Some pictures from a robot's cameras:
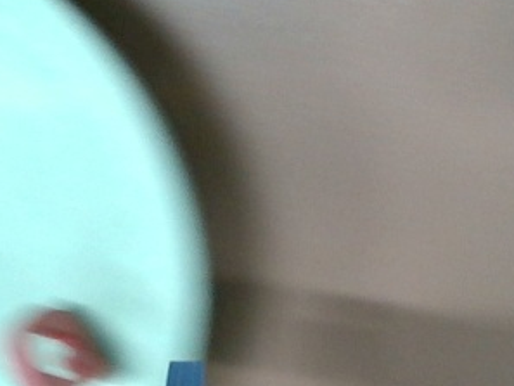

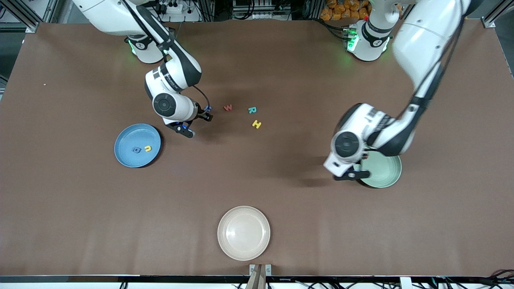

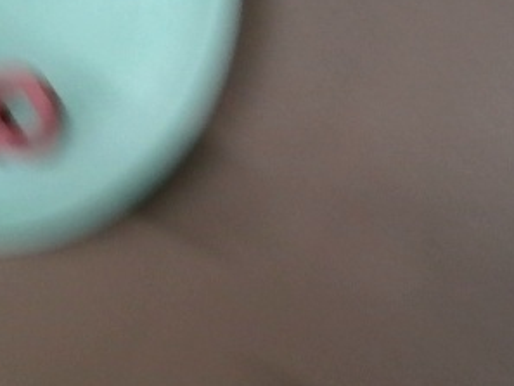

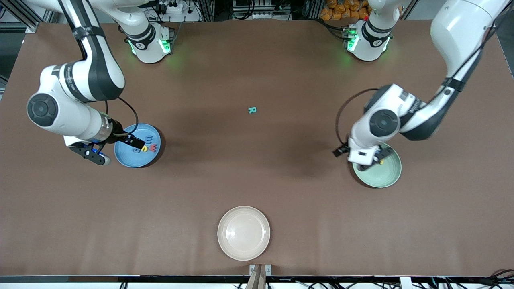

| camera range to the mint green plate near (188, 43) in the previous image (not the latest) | 9 inches |
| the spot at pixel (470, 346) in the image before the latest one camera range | 10 inches |
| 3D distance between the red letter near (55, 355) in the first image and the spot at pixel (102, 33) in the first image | 4 inches |
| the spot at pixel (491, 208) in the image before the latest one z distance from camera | 10 inches |
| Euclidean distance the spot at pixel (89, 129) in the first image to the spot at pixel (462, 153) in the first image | 4 inches |
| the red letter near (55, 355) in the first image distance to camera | 9 inches |
